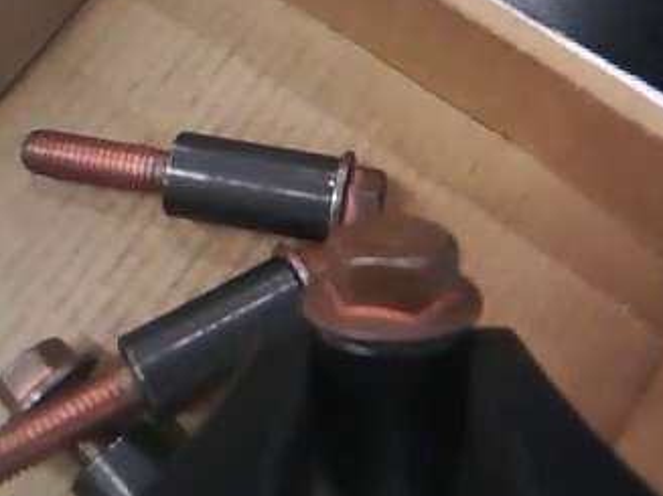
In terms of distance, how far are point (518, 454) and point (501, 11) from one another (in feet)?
0.336

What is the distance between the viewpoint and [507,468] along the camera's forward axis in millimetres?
91

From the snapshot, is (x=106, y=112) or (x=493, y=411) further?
(x=106, y=112)

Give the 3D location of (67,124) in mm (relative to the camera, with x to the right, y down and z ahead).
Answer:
(-56, -26, 212)

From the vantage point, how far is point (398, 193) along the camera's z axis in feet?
0.679

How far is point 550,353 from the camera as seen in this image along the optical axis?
201mm

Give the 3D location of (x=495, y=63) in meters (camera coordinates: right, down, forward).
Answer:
(0.030, -0.034, 0.178)

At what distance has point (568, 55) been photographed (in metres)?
0.170

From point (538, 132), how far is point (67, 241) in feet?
0.321

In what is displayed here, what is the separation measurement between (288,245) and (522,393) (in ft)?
0.351

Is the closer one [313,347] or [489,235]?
[313,347]

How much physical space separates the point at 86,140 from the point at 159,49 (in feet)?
0.086

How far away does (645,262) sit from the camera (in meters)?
0.201

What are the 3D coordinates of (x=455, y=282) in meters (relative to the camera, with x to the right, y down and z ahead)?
(0.014, 0.004, 0.110)

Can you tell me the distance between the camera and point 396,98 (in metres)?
0.209

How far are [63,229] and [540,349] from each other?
100 millimetres

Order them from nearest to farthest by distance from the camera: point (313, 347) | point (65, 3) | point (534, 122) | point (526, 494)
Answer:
point (526, 494), point (313, 347), point (534, 122), point (65, 3)

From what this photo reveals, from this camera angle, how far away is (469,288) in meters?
0.111

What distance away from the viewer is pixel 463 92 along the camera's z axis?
7.76 inches

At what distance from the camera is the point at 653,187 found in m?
0.181

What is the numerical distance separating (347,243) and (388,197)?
9.8 centimetres

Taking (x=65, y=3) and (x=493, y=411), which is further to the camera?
(x=65, y=3)

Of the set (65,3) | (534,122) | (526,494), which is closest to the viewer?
(526,494)
